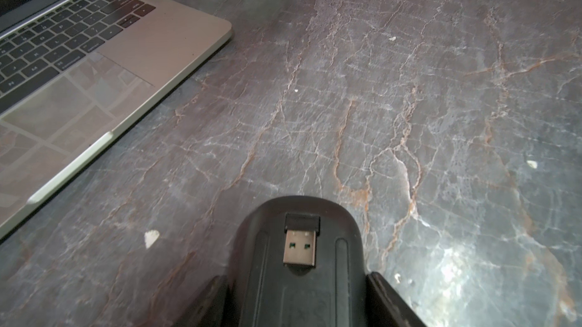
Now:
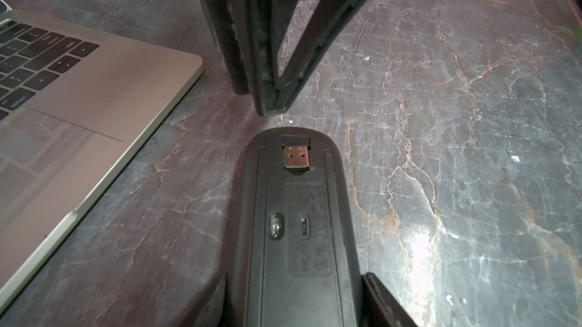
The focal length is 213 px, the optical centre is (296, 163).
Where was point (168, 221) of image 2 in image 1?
[174, 154]
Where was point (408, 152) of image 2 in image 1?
[404, 136]
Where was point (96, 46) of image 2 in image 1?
[153, 8]
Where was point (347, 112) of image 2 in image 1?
[354, 89]
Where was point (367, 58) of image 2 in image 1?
[393, 38]
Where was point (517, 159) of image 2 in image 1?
[534, 165]
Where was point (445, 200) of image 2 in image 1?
[428, 188]
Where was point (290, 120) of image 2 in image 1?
[296, 89]
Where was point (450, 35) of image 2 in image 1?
[504, 20]
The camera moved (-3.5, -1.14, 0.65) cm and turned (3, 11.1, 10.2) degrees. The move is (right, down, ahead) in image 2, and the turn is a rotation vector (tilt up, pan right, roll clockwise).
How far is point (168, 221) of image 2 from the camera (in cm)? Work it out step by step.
In image 1: (174, 154)
Lens distortion: small
Without the rotation = (174, 154) rotated by (-3, -11.1, -10.2) degrees = (113, 194)
Parallax in x = 113 - 168 = -55 px
Pixels from centre = 113 - 296 = -183 px
Depth = (focal length * move right - pixels from centre * move ahead) / parallax = (213 * (-3.5) - (-183) * 0.65) / (-55) = (-745.5 - (-118.95)) / (-55) = -626.55 / (-55) = 11.4 cm
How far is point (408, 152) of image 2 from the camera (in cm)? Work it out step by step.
In image 1: (404, 136)
Lens distortion: small
Without the rotation = (404, 136) rotated by (-3, -11.1, -10.2) degrees = (351, 135)
Parallax in x = 351 - 408 = -57 px
Pixels from centre = 351 - 296 = 55 px
Depth = (focal length * move right - pixels from centre * move ahead) / parallax = (213 * (-3.5) - 55 * 0.65) / (-57) = (-745.5 - 35.75) / (-57) = -781.25 / (-57) = 13.7 cm
